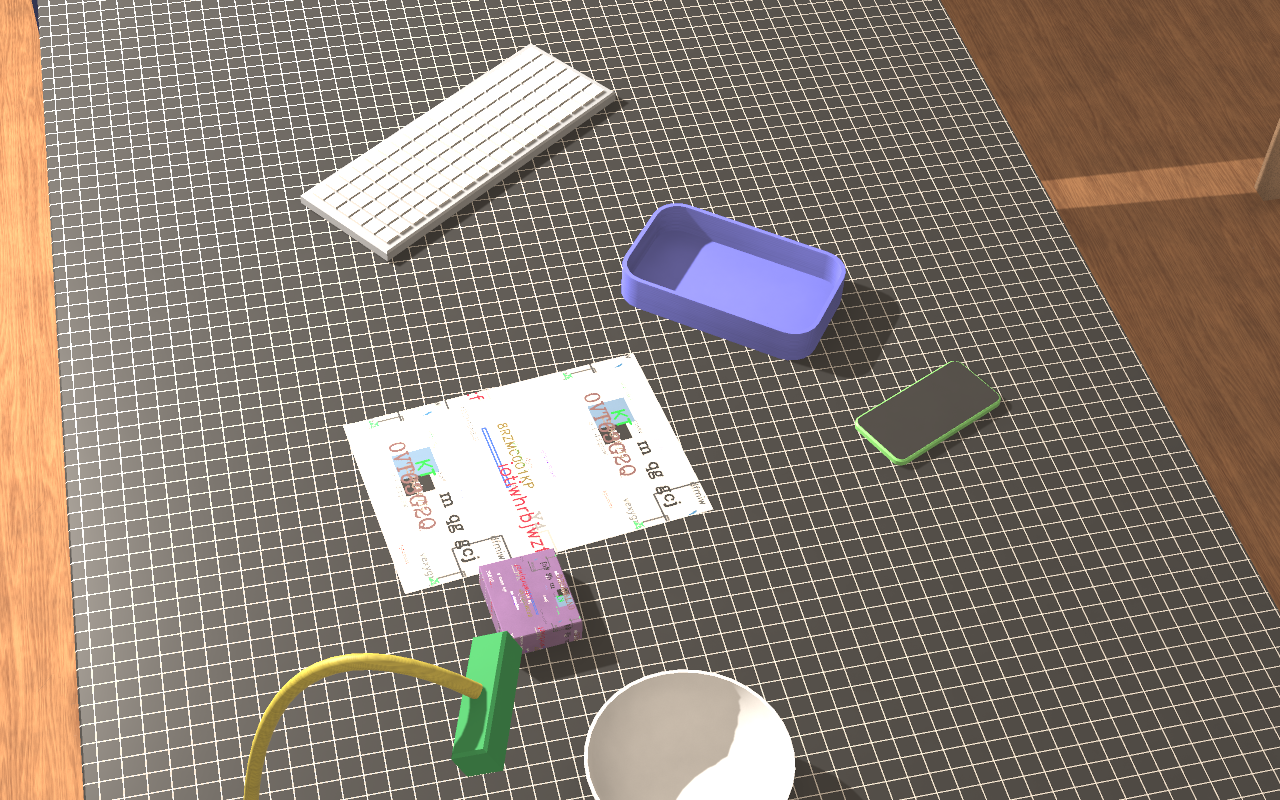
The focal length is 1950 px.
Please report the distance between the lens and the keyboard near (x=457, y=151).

2.11 m

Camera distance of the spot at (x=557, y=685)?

1.68 m

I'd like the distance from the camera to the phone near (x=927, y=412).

1.90 m

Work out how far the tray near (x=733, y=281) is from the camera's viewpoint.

2.01 m

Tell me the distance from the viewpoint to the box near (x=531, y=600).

1.70 m

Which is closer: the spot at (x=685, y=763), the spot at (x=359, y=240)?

The spot at (x=685, y=763)

